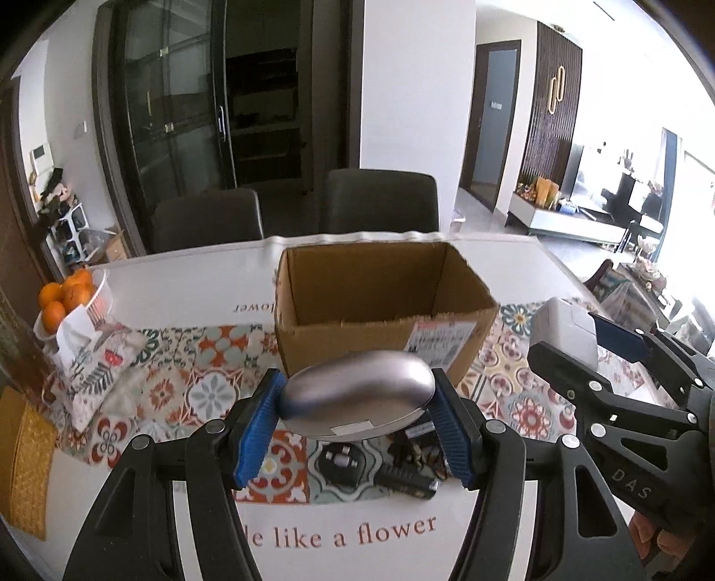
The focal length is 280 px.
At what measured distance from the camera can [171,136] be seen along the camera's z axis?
3.658 feet

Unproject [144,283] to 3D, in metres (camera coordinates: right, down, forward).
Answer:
(-0.524, -0.052, 0.538)

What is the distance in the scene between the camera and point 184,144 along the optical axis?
1172 mm

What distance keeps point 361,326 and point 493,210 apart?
10.388ft

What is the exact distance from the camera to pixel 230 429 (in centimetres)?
7.0

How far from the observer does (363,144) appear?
4.120 ft

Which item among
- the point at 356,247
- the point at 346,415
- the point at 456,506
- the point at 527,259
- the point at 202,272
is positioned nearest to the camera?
the point at 346,415

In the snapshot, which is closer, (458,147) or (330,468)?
(330,468)

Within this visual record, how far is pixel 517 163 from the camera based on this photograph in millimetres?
2135

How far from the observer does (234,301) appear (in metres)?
0.499

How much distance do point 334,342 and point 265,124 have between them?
10.832 ft

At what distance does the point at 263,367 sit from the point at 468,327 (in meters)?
0.292

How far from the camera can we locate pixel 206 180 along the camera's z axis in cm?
137.1

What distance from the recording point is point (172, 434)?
292mm

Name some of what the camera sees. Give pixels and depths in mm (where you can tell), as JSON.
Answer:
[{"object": "silver oval case", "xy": [358, 396], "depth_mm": 88}, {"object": "tissue pouch", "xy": [94, 358]}, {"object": "patterned runner", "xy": [201, 393], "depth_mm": 347}, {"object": "adapter", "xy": [565, 331], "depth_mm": 120}]

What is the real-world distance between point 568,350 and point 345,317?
35.3 centimetres

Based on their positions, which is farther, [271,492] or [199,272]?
[199,272]

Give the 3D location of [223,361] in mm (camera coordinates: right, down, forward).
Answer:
(-208, 91, 393)
